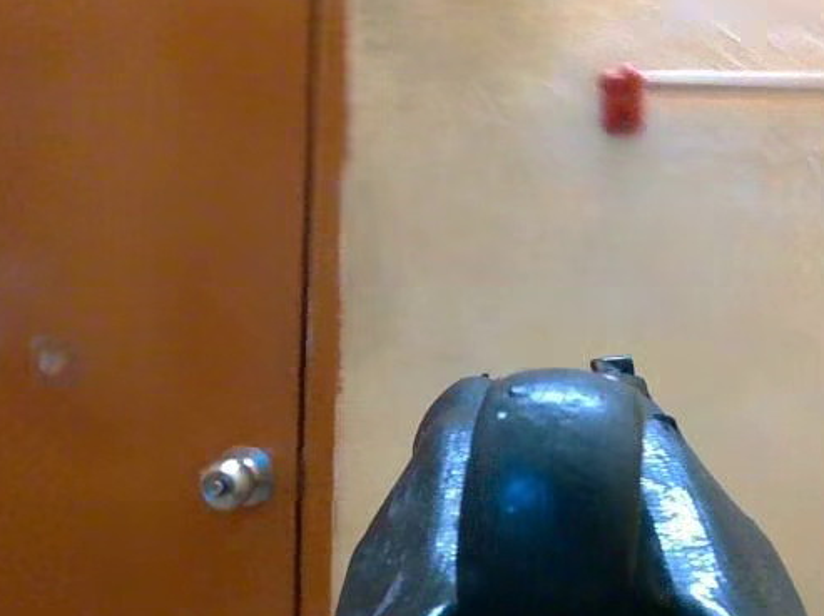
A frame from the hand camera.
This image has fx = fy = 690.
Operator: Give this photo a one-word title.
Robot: Doorway
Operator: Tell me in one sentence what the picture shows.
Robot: A shiny black rounded object rises in front of a cream wall, beside an orange-brown door with a metal knob and below a white rod with a red end.
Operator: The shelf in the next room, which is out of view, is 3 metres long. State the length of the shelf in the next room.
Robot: The shelf in the next room is 3 metres long.
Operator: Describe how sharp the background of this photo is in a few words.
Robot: Soft and somewhat blurry
Operator: 0.1 m wide hole, the knob seen at (233, 479) pass or not
Yes or no?
Robot: yes
